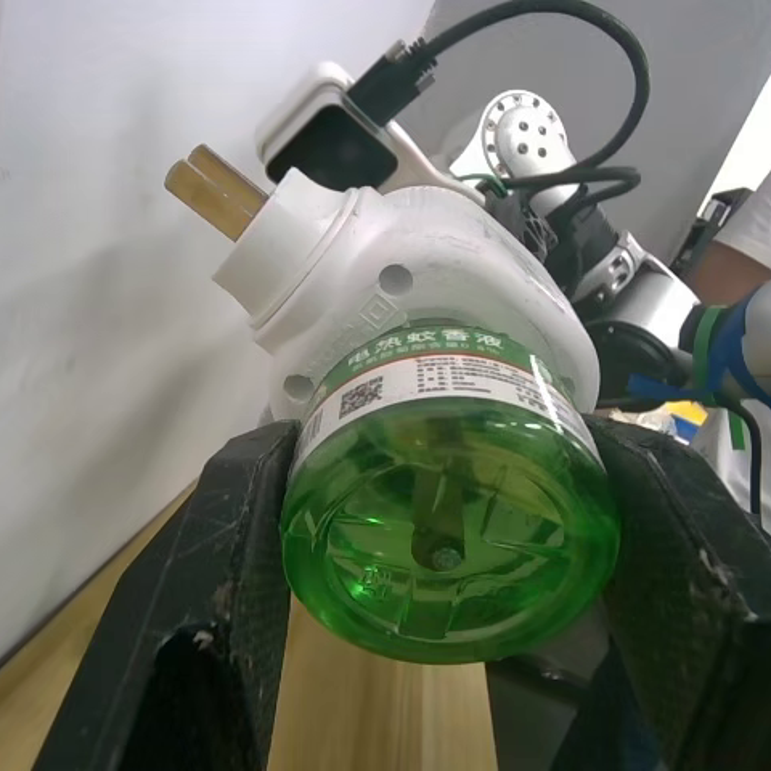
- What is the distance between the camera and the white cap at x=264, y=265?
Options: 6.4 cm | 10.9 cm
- 10.9 cm
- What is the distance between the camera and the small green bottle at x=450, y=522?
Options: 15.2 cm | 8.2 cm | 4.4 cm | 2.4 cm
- 8.2 cm
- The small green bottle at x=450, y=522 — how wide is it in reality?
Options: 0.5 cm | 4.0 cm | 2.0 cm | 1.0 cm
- 4.0 cm
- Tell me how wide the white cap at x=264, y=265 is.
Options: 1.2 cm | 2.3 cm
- 1.2 cm
